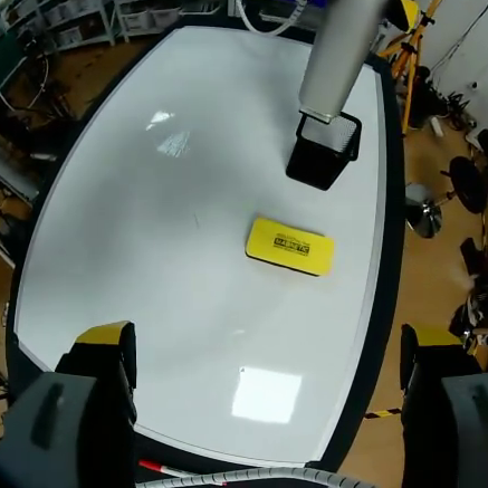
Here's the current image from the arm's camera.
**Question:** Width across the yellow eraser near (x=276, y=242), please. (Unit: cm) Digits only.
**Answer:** 5.0

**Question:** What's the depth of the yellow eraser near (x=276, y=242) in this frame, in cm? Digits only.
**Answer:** 29.2

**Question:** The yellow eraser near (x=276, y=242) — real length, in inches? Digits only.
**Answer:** 4.3

